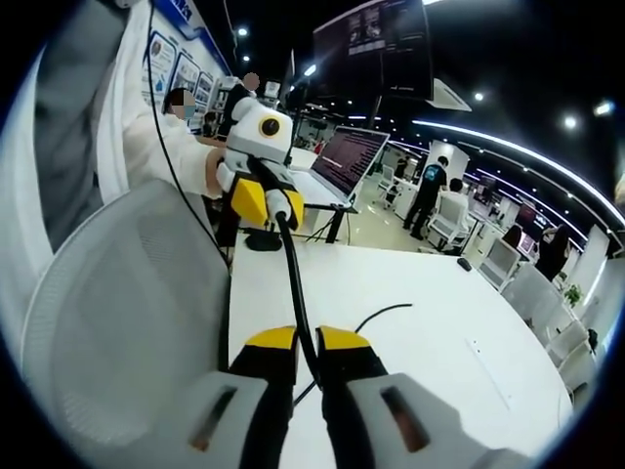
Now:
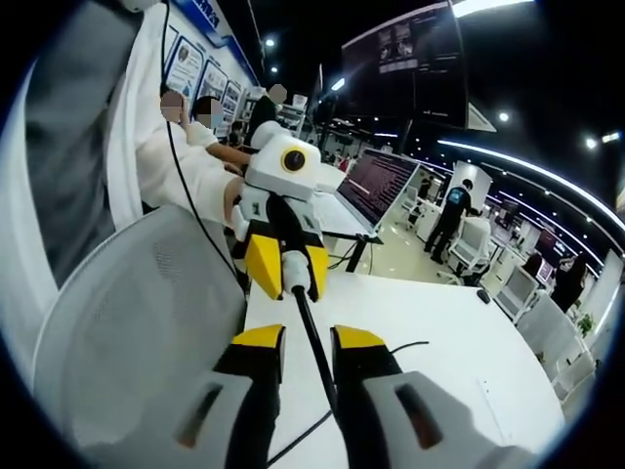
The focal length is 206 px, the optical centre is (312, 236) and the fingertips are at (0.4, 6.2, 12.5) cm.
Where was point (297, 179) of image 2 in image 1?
[272, 143]
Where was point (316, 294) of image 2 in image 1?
[296, 224]
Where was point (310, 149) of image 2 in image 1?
[283, 117]
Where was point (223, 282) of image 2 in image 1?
[206, 255]
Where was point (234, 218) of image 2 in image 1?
[220, 174]
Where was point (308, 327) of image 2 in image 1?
[290, 260]
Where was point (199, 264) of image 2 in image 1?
[184, 235]
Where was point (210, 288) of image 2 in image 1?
[195, 261]
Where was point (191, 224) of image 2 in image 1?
[176, 196]
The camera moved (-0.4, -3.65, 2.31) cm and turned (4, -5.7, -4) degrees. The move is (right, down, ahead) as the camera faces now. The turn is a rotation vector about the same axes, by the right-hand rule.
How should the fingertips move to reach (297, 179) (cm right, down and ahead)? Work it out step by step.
Match in image 1: (272, 143)
Lens distortion: too large to triangulate
Estimated depth ~ 21.0 cm
Right of the camera ~ -1.6 cm
Down from the camera ~ -6.0 cm
Offset = (right, down, depth) - fingertips = (-1.6, -6.0, 21.0) - (0.4, 6.2, 12.5) = (-2.0, -12.2, 8.5) cm
Between the fingers? no
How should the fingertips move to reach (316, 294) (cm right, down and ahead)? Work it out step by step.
Match in image 1: (296, 224)
Lens distortion: small
With the camera's turn undone = (296, 224) rotated by (-4, 5.7, 4) degrees = (317, 238)
Disparity in y = 238 - 294 = -56 px
Pixels from centre = 238 - 236 = 2 px
Depth = (focal length * move down - pixels from centre * move ahead) / disparity = (206 * (-3.65) - 2 * 2.31) / (-56) = (-751.9 - 4.62) / (-56) = -756.52 / (-56) = 13.5 cm
Right of the camera = (x - centre x) * depth / focal length = (316 - 312) * 13.5 / 206 = 0.3 cm
Down from the camera = (y - centre y) * depth / focal length = (294 - 236) * 13.5 / 206 = 3.8 cm
Offset = (right, down, depth) - fingertips = (0.3, 3.8, 13.5) - (0.4, 6.2, 12.5) = (-0.1, -2.4, 1.0) cm
Between the fingers? no
